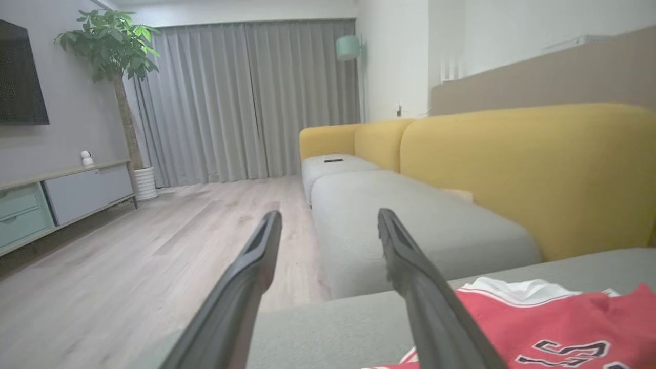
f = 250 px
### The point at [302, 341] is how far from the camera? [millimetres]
About 346 millimetres.

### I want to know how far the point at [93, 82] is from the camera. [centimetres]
About 250.7 centimetres.

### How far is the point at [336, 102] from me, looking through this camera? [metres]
About 3.650 metres.

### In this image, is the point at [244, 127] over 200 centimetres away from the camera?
Yes.

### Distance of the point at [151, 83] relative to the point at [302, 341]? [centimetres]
About 409.3 centimetres.

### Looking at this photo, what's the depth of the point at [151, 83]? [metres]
About 3.264 metres.

